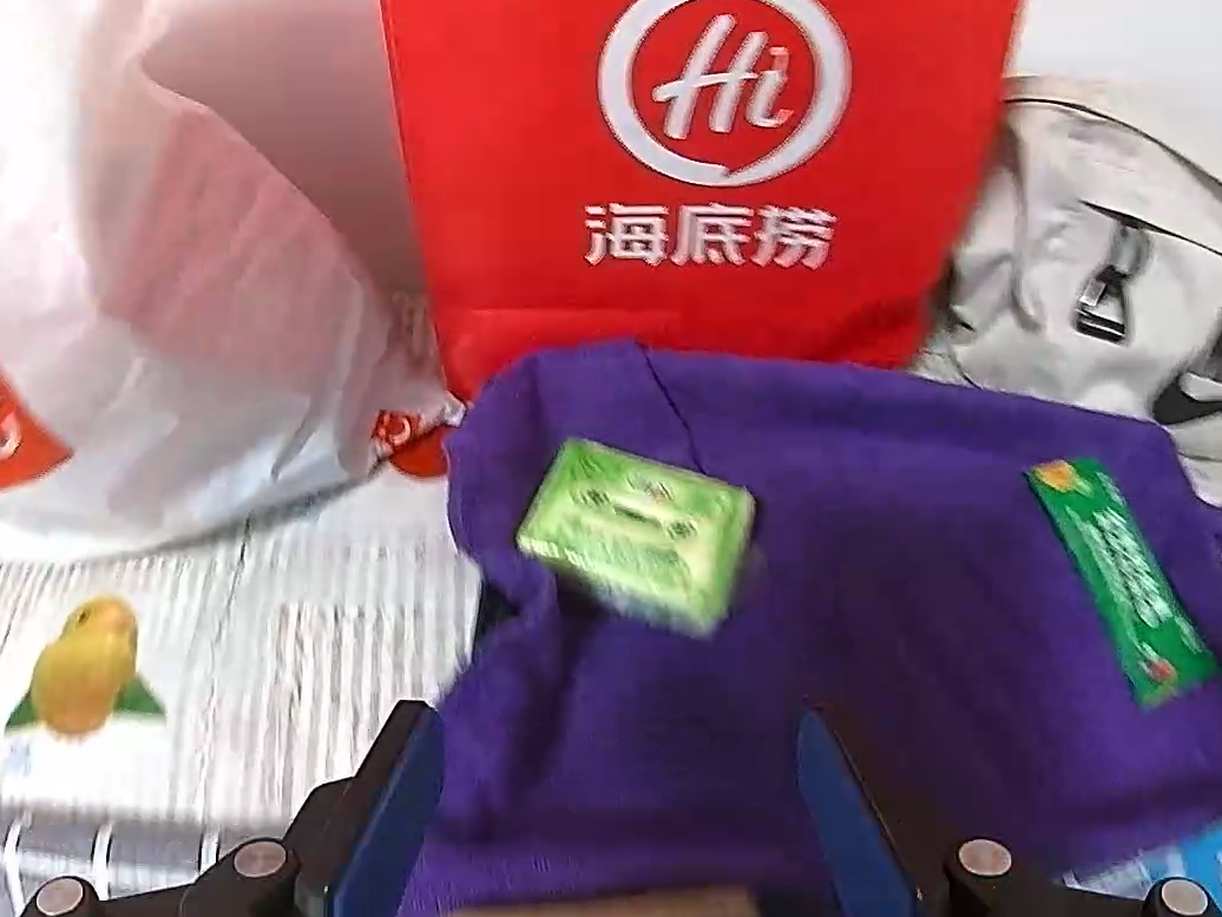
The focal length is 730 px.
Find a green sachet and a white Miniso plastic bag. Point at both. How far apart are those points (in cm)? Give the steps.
Green sachet: pixel (656, 538), depth ≈ 25.4 cm
White Miniso plastic bag: pixel (118, 336), depth ≈ 16.4 cm
Offset in the image plane ≈ 16.5 cm
Depth offset = 25.4 - 16.4 = 9.0 cm
Distance = √(offset in the image plane² + depth offset²) = √(16.5² + 9.0²) = 18.8 cm
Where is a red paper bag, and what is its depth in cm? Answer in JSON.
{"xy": [702, 17], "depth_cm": 19.1}
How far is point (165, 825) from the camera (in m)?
0.200
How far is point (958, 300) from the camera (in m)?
0.339
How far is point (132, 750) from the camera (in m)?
0.220
